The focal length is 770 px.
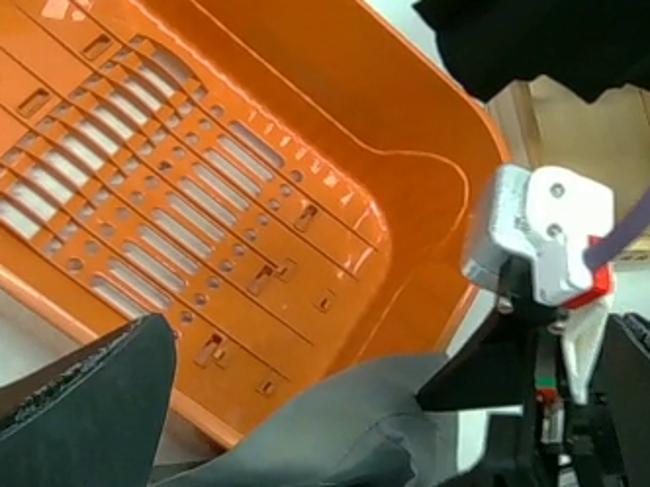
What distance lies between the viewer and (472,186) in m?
0.526

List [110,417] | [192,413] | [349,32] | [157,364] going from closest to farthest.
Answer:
[110,417] < [157,364] < [192,413] < [349,32]

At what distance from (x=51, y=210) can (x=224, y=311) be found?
13.1 centimetres

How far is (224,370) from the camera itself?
1.767 feet

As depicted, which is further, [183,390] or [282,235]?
[282,235]

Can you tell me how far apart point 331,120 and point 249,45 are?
8.1cm

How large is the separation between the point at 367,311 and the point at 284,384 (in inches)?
3.34

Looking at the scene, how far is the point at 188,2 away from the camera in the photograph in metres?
0.574

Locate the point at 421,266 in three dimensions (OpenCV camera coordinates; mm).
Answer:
(71, 17, 553)

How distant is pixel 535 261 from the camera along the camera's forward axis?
24.2 centimetres

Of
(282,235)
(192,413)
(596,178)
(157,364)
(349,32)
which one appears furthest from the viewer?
(596,178)

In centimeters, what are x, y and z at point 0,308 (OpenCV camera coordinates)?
(-19.1, 3.8, 48.1)

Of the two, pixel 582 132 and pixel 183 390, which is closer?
pixel 183 390

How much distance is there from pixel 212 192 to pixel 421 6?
0.720 feet

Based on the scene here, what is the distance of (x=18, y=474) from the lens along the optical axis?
9.7 cm

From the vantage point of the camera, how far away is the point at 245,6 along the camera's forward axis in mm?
550

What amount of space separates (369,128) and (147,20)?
186mm

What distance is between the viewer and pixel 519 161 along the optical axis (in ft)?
2.257

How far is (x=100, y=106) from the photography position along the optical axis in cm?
56.4

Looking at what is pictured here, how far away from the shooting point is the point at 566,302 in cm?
24.4

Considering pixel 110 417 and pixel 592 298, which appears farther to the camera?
pixel 592 298

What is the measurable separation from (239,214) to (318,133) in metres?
0.089

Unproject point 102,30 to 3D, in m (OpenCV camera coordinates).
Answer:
(-0.160, -0.155, 0.580)
